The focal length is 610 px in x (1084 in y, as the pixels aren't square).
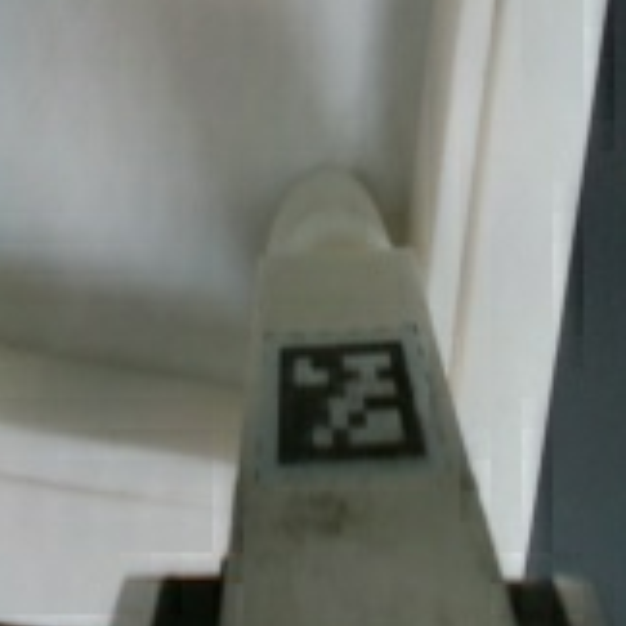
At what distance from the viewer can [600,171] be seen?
158 millimetres

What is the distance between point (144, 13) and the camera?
0.472 feet

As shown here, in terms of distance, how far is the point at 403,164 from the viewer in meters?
0.15

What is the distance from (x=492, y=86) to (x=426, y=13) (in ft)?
0.09

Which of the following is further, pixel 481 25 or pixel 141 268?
pixel 141 268

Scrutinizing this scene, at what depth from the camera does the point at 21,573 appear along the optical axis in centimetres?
14.0

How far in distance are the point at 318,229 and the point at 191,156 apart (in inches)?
1.57

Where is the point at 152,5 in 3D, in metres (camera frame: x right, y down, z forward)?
(-0.038, -0.041, 0.144)

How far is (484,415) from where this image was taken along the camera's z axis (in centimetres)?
13.7

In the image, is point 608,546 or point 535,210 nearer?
point 535,210

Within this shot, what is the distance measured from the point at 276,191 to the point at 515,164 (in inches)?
2.25

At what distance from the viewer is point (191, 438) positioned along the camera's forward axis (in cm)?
14.1

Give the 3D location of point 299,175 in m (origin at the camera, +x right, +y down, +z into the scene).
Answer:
(-0.003, -0.019, 0.152)

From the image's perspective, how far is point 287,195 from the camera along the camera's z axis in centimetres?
15.2

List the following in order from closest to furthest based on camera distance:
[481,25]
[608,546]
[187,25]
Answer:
[481,25] < [187,25] < [608,546]

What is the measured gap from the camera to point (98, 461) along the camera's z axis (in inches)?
5.35

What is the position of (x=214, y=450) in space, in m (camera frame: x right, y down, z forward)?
(-0.023, 0.018, 0.140)

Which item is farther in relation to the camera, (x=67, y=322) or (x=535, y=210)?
(x=67, y=322)

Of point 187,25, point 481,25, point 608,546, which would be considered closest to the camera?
point 481,25

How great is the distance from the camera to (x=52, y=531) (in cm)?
13.8

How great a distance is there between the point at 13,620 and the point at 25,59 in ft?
0.24
